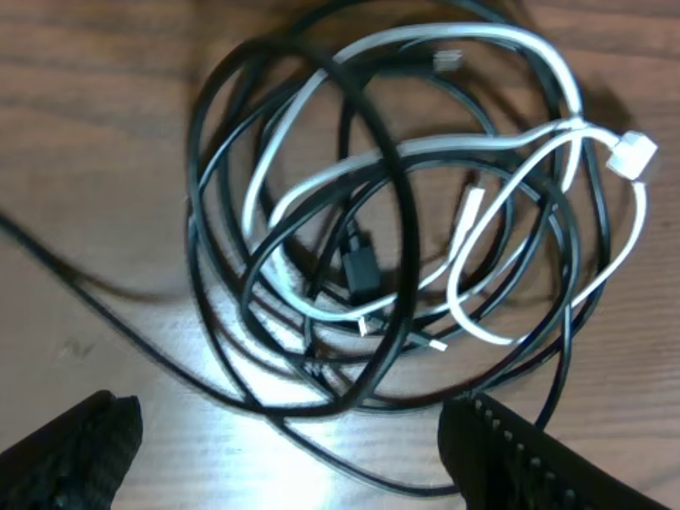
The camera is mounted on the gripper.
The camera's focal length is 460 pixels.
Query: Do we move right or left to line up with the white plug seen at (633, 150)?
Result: Right for the white plug seen at (633, 150).
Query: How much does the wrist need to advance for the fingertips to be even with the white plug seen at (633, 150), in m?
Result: Still 0.095 meters.
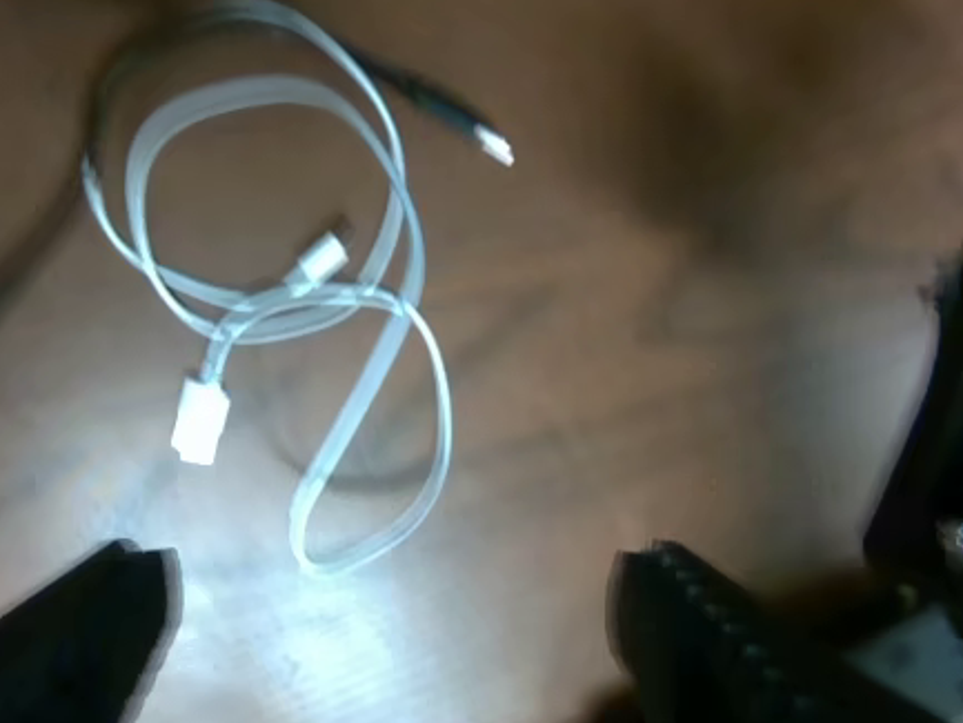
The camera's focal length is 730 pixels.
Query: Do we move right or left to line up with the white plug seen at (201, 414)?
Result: Left for the white plug seen at (201, 414).
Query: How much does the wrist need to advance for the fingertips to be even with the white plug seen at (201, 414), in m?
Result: Still 0.152 meters.
